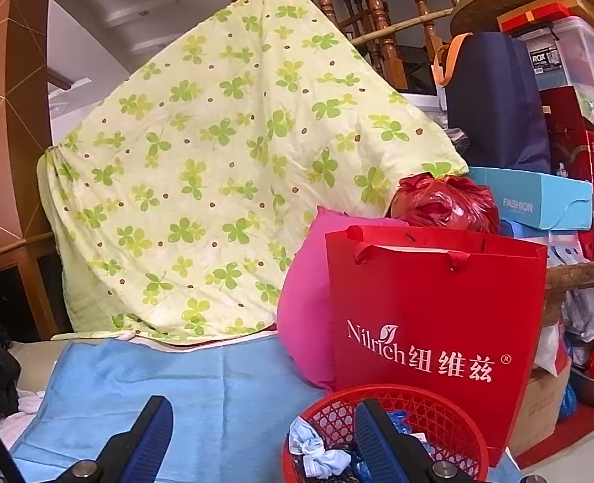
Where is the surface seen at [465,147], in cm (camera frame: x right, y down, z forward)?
(41.3, -24.7, 74.6)

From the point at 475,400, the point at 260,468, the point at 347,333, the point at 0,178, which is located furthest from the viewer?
the point at 0,178

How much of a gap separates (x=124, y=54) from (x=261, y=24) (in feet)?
10.570

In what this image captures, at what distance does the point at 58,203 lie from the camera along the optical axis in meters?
1.048

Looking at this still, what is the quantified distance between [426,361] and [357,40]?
4.353 ft

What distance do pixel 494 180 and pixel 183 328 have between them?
38.66 inches

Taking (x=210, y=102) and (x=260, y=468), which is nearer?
(x=260, y=468)

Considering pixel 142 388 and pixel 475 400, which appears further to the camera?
pixel 142 388

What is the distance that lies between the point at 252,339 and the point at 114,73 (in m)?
4.051

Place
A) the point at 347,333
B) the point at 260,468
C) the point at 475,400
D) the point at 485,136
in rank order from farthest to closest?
the point at 485,136
the point at 347,333
the point at 260,468
the point at 475,400

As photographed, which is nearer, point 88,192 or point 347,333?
point 347,333

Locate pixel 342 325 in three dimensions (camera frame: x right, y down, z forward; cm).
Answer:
(7.7, 13.9, 55.5)

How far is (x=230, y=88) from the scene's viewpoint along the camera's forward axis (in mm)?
1181

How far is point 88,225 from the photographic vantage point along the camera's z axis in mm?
1094

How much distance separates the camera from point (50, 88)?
3.152 m

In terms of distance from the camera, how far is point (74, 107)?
3756 mm

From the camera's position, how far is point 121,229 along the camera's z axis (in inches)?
44.43

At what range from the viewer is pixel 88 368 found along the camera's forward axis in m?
0.743

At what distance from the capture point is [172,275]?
3.721 feet

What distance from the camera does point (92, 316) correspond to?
1.137m

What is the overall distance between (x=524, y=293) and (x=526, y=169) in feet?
1.561

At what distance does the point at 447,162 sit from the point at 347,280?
416 millimetres

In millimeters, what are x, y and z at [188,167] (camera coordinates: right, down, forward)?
(-382, -278, 1178)
